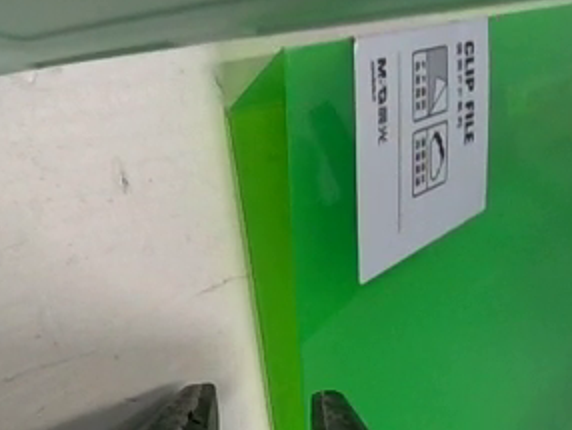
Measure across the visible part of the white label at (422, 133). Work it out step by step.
Actual span: about 5.5 cm
Opposite edges: (421, 28), (425, 244)
Span in the image = sqrt((425 - 421)^2 + (244 - 28)^2) = 216 px
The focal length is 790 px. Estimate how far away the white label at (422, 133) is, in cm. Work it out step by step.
Distance from the camera = focal length * actual span / span in the image = 790 * 5.5 / 216 = 20.1 cm
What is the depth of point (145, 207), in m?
0.137
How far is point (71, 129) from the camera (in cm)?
12.2
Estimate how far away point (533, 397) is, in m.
0.304
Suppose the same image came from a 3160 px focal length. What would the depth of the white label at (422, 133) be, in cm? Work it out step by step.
Distance from the camera = focal length * actual span / span in the image = 3160 * 5.5 / 216 = 80.5 cm
